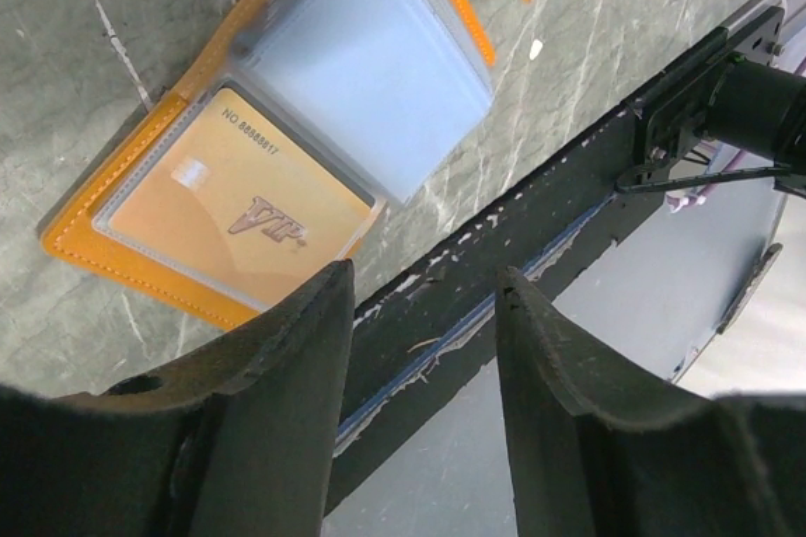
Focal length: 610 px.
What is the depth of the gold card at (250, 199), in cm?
20.3
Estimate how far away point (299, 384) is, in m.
0.089
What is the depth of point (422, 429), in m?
0.374
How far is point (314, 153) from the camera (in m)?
0.214
